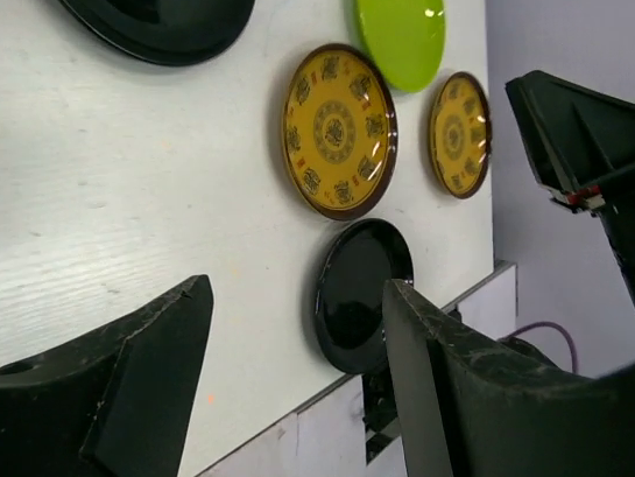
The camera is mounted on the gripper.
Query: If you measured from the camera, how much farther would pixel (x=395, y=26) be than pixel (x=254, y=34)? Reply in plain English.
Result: Around 11.5 centimetres, I think.
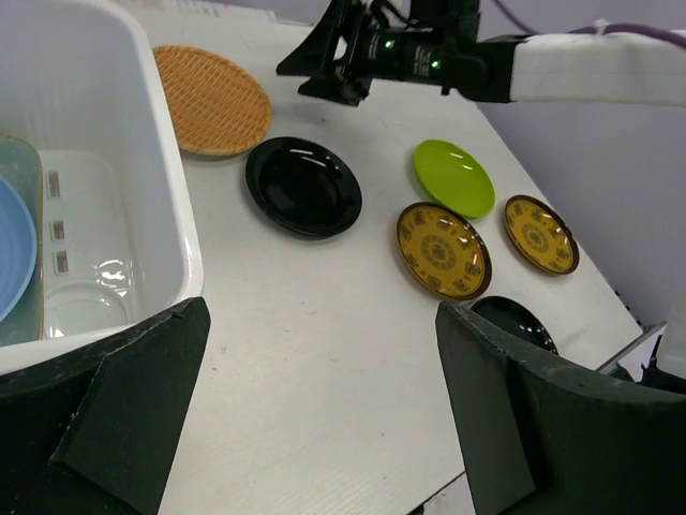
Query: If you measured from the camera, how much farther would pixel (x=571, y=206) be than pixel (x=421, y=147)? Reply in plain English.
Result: Around 13.0 centimetres, I think.
